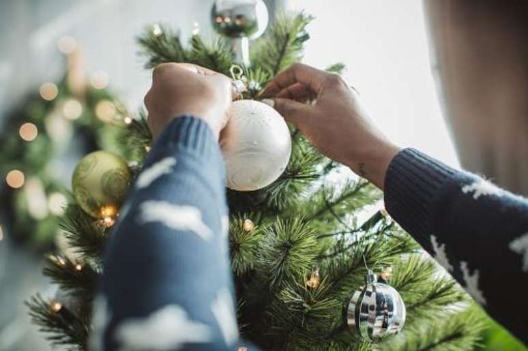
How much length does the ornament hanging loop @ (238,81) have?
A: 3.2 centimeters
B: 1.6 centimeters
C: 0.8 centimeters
A: 3.2 centimeters
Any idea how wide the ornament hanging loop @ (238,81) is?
1.4 centimeters
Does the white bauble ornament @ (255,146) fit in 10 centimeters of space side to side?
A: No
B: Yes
B: Yes
